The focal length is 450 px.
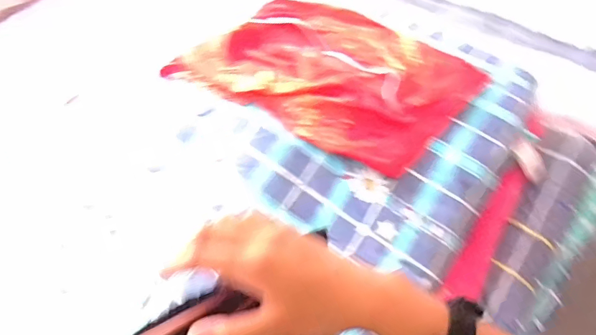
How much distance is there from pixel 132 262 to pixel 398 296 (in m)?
0.717

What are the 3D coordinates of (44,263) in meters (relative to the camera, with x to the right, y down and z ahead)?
(-0.492, 0.186, 0.900)

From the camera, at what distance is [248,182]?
94.1 cm

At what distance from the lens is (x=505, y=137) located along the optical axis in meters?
0.976

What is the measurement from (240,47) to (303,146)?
0.302 metres

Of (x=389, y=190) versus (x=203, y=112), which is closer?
(x=389, y=190)

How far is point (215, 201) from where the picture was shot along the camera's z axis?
0.929 m

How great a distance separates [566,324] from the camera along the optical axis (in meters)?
1.303

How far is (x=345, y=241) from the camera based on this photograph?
2.956 ft

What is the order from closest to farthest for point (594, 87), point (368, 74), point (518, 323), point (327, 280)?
1. point (327, 280)
2. point (518, 323)
3. point (368, 74)
4. point (594, 87)

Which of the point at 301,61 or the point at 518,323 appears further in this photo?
the point at 301,61

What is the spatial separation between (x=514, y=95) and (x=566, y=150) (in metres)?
0.179

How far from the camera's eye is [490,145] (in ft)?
3.112

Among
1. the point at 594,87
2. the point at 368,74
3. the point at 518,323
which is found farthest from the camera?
the point at 594,87

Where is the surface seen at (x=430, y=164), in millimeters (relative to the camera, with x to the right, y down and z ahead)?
(275, -6, 934)

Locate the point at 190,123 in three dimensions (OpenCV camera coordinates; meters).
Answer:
(-0.238, -0.097, 1.014)

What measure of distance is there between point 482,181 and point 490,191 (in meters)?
0.028

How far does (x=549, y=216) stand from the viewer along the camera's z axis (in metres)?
0.979

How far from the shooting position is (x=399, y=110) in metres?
0.972

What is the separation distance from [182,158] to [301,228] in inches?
11.70

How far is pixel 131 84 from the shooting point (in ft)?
3.665

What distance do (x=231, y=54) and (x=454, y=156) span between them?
55.8 cm

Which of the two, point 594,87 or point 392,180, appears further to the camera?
point 594,87
